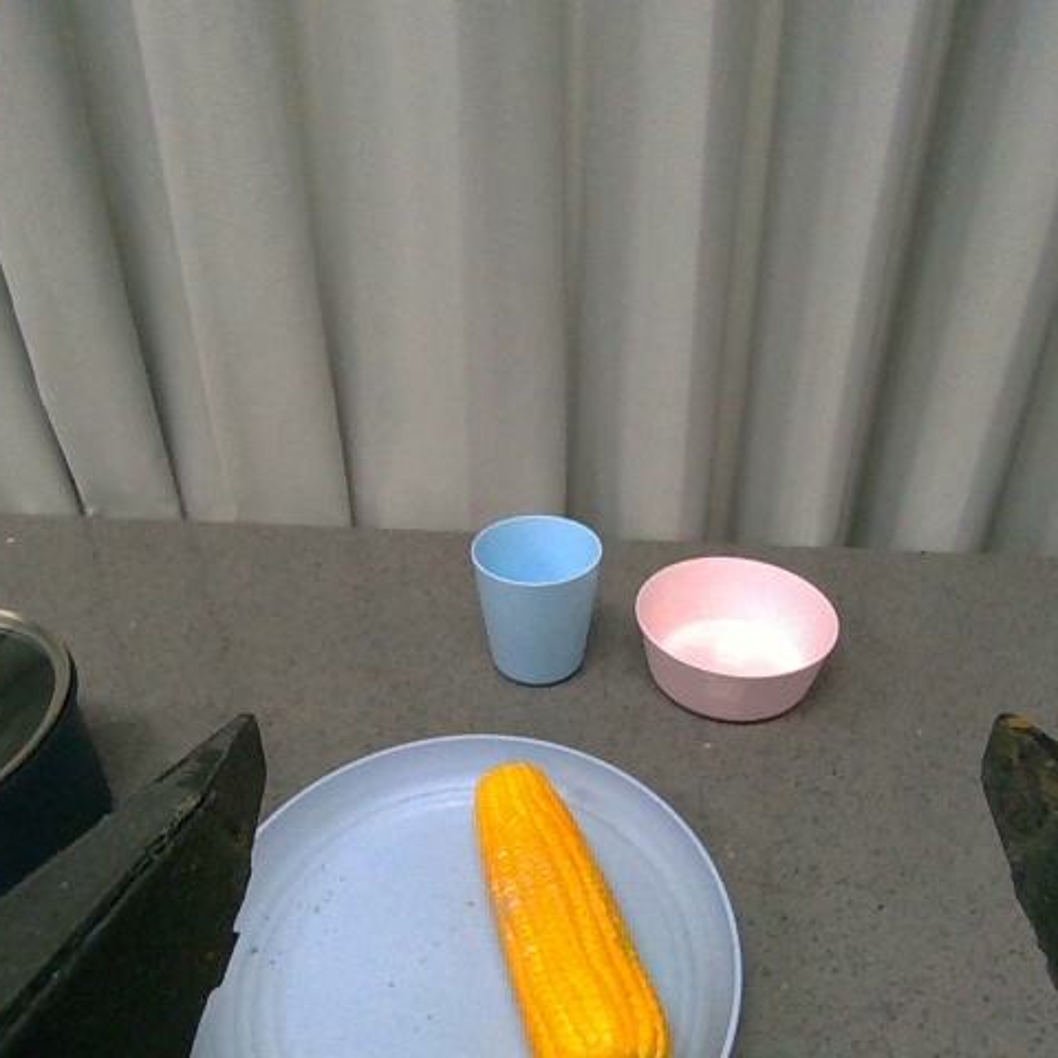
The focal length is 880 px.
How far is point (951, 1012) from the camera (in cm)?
36.0
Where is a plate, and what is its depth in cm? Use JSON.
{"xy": [369, 957], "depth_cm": 37.9}
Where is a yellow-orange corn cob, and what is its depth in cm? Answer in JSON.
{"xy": [589, 1003], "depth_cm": 31.1}
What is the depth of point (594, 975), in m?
0.32
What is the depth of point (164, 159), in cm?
55.9
